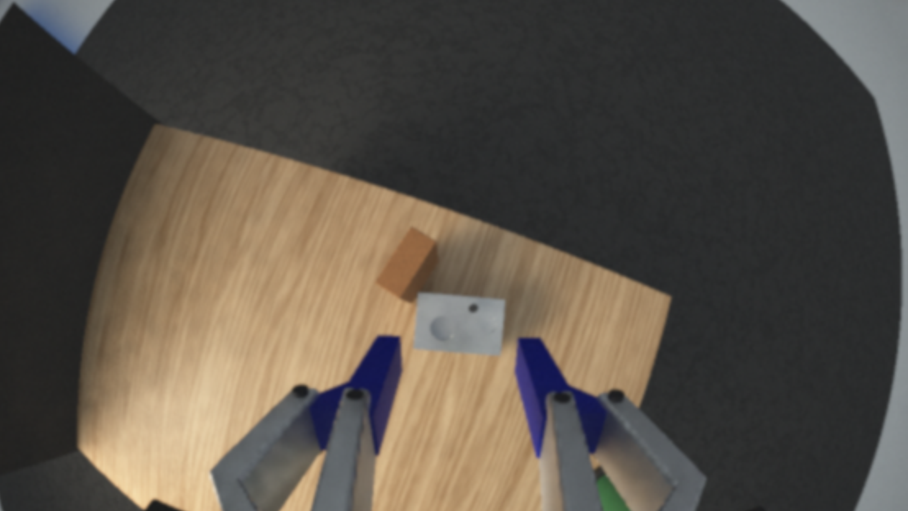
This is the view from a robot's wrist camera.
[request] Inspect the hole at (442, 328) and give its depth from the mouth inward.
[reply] 0.7 cm.
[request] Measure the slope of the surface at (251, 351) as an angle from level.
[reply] 0 deg.
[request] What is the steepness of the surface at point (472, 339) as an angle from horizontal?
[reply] 0 deg.
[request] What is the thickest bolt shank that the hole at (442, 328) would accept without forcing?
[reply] 3.4 cm.
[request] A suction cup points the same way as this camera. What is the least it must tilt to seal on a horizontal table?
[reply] 10 deg.
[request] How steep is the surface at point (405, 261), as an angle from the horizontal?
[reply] 0 deg.
